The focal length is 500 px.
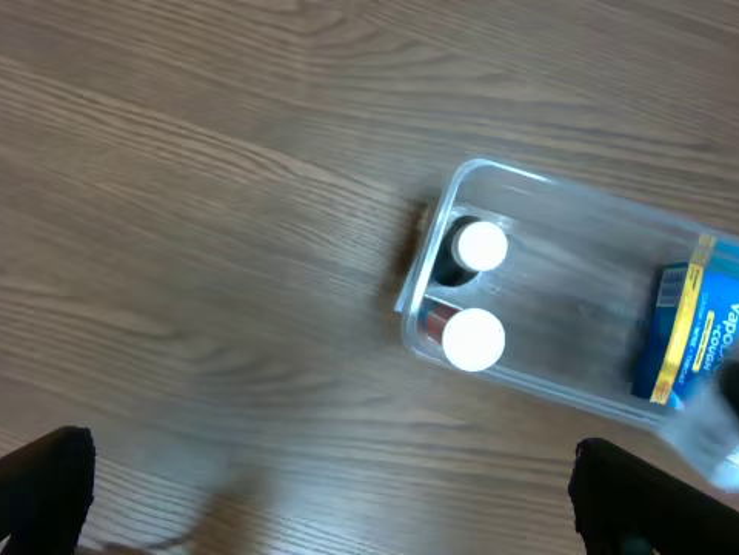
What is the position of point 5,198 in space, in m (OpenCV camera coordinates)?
(-0.294, -0.064, 0.381)

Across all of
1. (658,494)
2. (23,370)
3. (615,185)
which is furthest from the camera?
(615,185)

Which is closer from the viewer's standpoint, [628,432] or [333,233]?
[333,233]

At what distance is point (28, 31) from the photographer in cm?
38.2

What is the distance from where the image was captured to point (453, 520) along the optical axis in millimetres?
422

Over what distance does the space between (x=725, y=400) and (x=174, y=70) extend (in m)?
0.420

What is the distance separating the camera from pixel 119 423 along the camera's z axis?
39.2 cm

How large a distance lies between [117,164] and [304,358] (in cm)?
21.8

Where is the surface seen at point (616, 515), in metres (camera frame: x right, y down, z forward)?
(0.040, 0.039, 0.085)

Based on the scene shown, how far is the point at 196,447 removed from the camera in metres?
0.398

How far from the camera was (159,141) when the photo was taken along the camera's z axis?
1.290ft

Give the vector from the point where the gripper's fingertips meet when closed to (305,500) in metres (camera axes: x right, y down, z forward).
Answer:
(-0.045, 0.150, 0.314)

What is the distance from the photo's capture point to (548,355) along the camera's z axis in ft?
1.406

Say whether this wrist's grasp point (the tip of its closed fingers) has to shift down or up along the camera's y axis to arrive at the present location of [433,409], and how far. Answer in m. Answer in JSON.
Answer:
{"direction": "down", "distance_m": 0.075}

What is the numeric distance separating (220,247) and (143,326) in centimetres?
8.9

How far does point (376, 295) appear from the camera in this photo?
0.413m

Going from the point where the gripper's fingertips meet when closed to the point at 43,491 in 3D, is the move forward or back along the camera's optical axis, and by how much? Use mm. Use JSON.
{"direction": "back", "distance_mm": 19}

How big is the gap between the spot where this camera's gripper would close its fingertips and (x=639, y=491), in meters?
0.052

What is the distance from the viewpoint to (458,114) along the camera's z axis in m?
0.418

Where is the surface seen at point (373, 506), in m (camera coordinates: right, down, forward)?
(0.003, 0.190, 0.414)

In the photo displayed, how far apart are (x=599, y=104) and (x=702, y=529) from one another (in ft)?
1.414

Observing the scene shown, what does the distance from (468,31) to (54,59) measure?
339mm

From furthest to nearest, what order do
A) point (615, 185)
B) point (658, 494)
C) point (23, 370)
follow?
1. point (615, 185)
2. point (23, 370)
3. point (658, 494)

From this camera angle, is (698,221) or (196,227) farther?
(698,221)

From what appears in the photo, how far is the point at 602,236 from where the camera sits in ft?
1.418

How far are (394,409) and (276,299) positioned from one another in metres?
0.133

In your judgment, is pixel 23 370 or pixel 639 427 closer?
pixel 23 370
